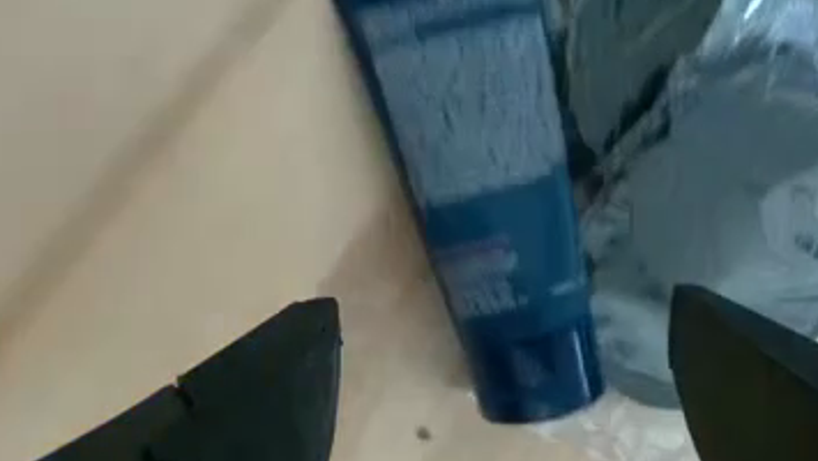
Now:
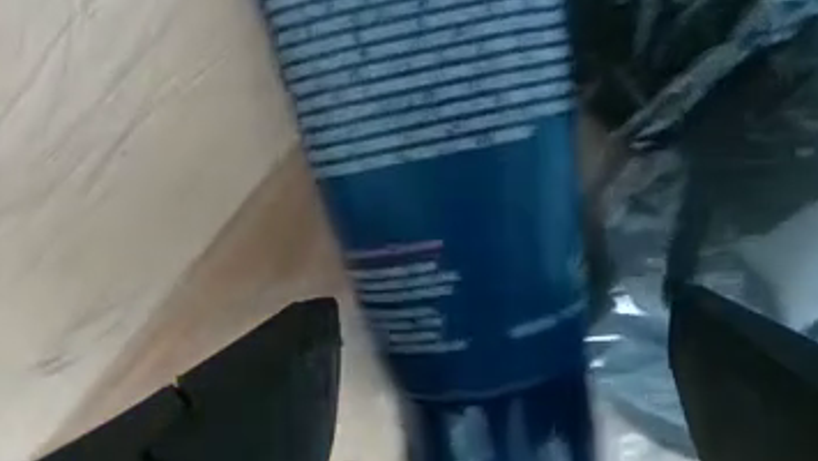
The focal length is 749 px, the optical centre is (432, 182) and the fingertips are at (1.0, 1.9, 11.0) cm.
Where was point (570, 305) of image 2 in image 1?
[581, 275]
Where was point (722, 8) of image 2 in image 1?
[642, 96]
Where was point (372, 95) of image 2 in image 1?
[456, 152]
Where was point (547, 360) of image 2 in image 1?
[572, 310]
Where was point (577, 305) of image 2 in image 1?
[582, 277]
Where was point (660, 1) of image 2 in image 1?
[606, 94]
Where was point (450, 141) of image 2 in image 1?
[505, 178]
